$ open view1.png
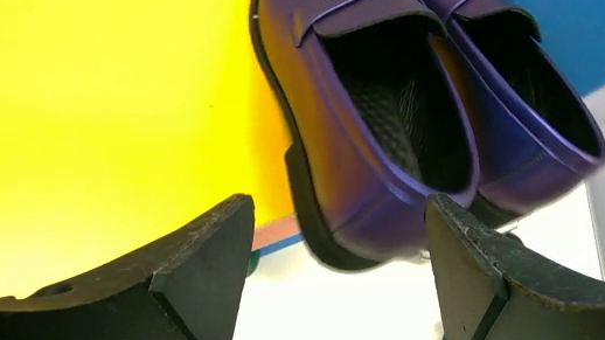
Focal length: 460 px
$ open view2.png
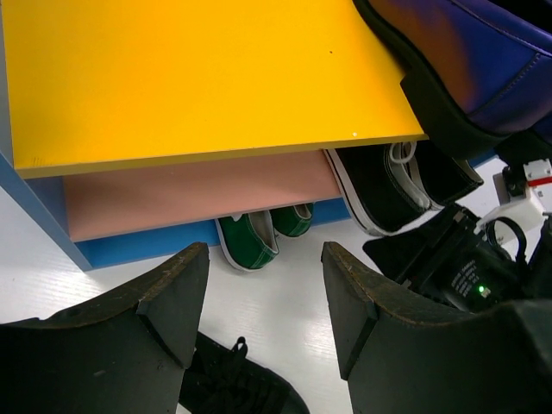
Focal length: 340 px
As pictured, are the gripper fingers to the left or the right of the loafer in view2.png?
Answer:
Left.
